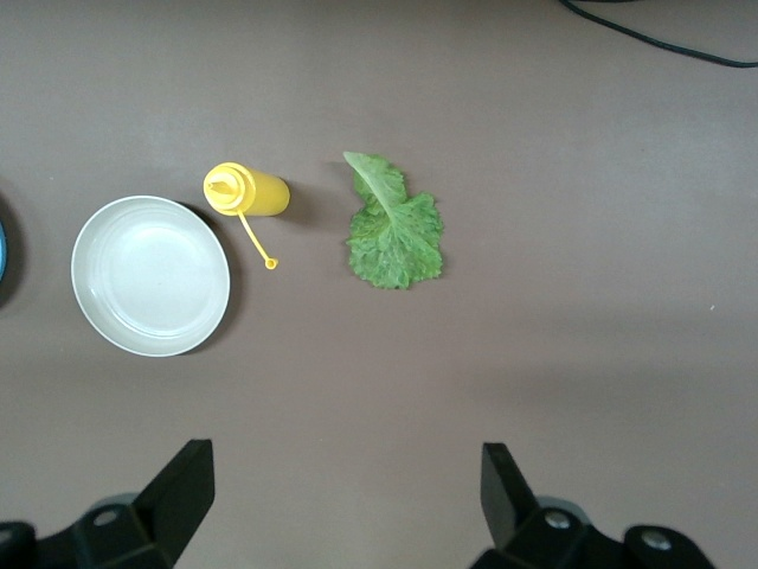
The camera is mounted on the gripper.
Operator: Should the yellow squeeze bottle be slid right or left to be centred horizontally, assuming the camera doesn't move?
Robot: right
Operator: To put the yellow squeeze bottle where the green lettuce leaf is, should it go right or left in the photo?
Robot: right
